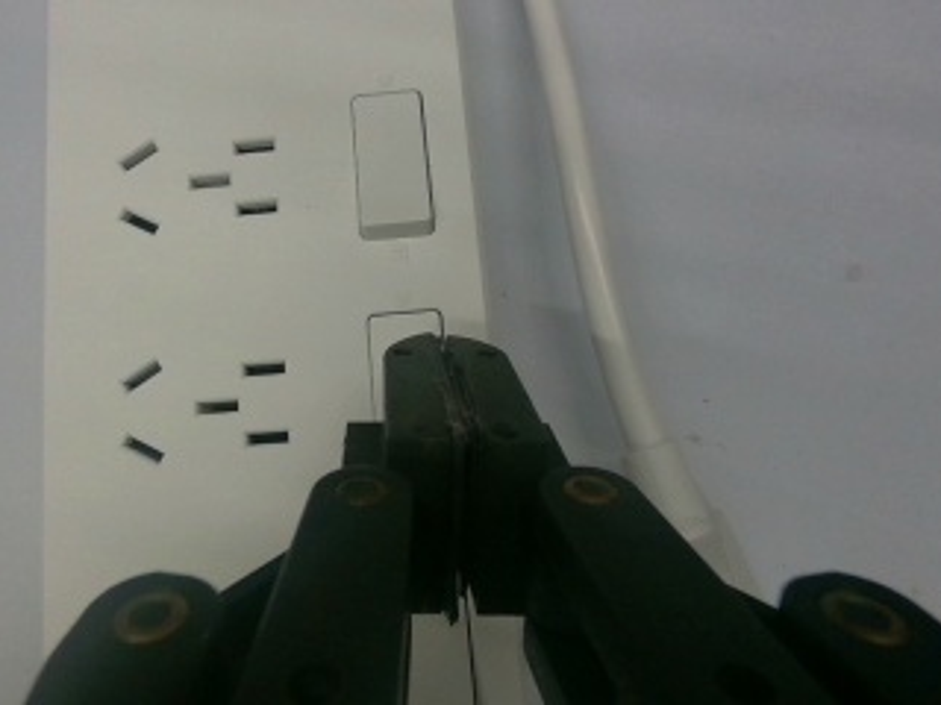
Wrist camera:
<question>Estimate the true distance between the power strip located at <263, 210> and the switch located at <386, 113>. Use inches. Tell me briefly.</question>
<answer>Around 1.2 inches.</answer>
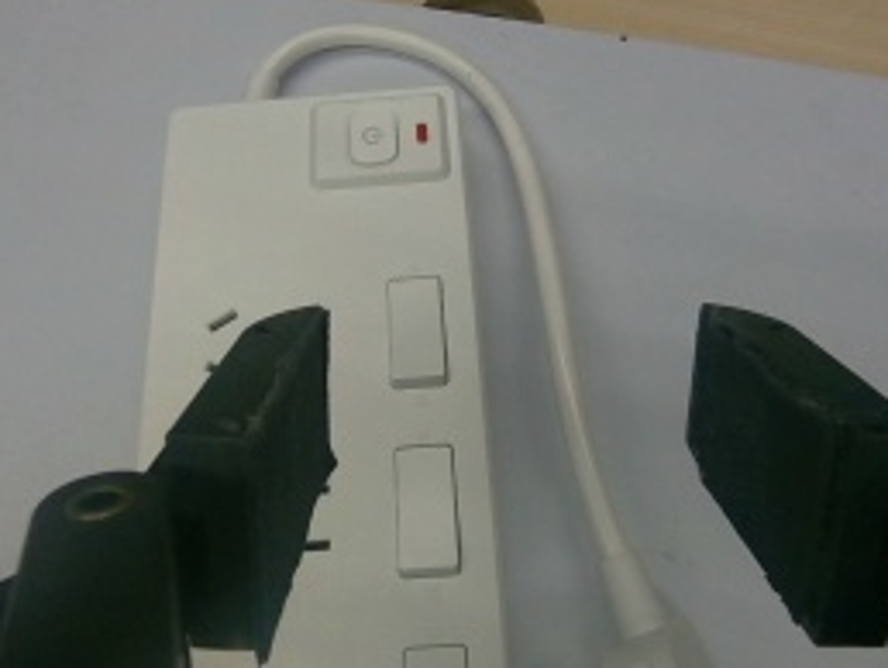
<question>Estimate the true distance between the power strip located at <311, 218> and the switch located at <428, 556>. Use inches. Tell me briefly.</question>
<answer>Around 3.7 inches.</answer>
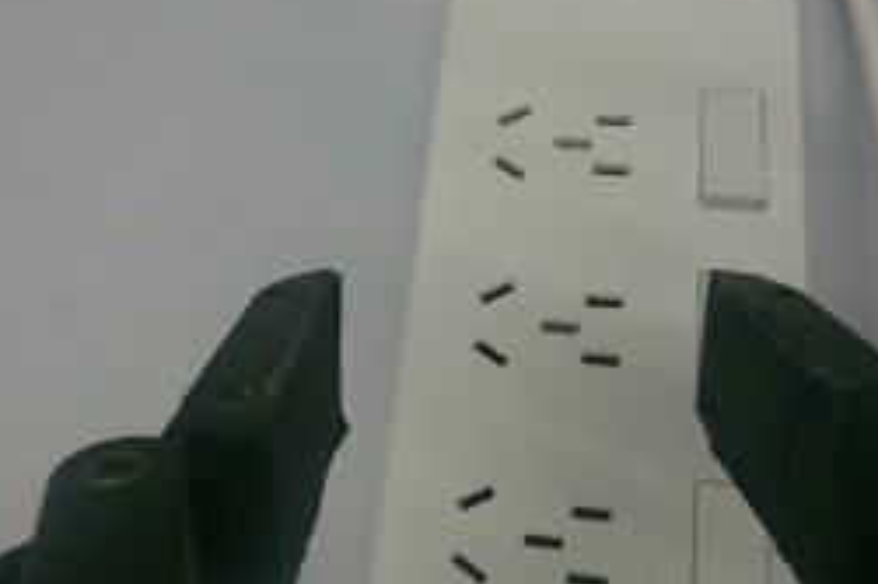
<question>Estimate the true distance between the power strip located at <582, 578> and the switch located at <736, 166>. Use inches. Tell me briefly.</question>
<answer>Around 3.7 inches.</answer>
